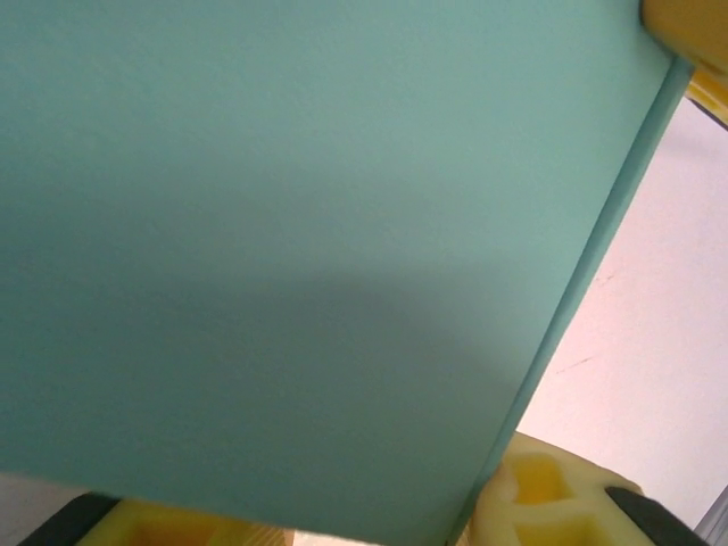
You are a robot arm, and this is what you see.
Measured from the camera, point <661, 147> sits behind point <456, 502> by 12.4 cm.
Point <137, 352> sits 5.7 cm from the camera.
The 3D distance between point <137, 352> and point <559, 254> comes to 6.1 cm.
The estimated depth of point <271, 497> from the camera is 6.7 cm.
